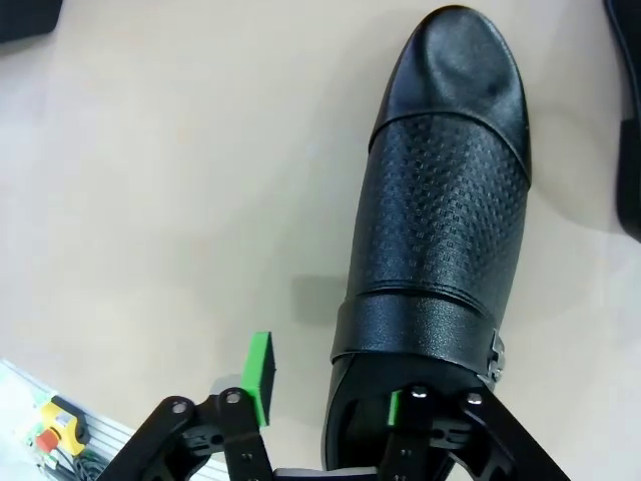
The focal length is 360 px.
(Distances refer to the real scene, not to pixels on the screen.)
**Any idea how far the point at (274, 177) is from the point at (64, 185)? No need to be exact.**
17 centimeters

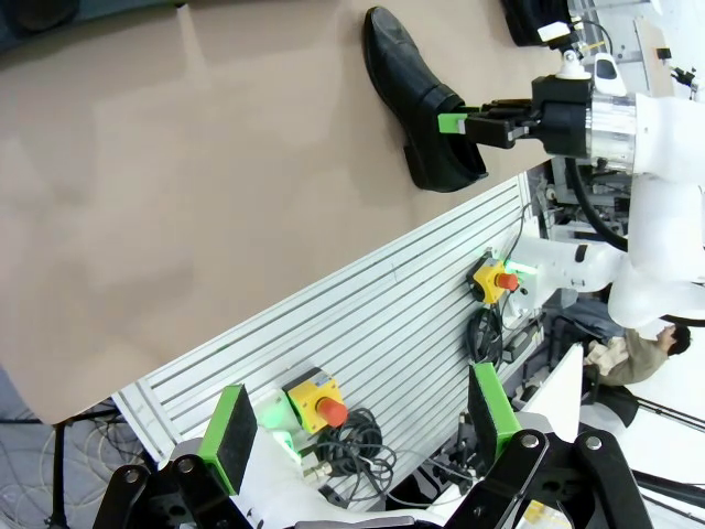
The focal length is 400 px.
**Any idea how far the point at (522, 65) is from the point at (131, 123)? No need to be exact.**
74 centimeters

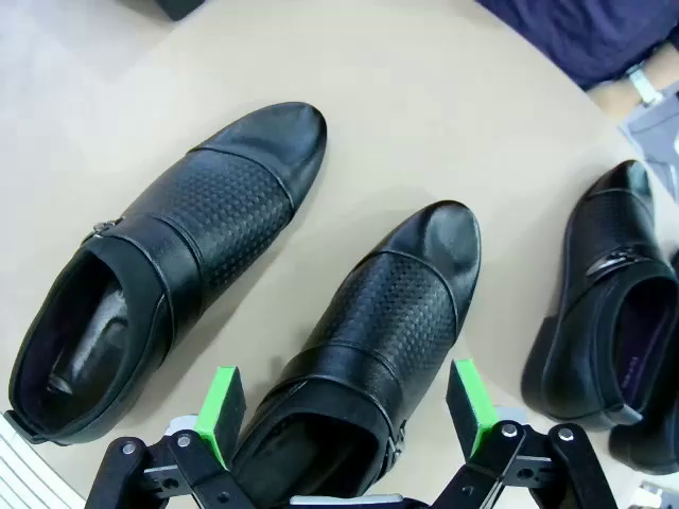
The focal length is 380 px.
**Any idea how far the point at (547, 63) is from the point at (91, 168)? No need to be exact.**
45 centimeters

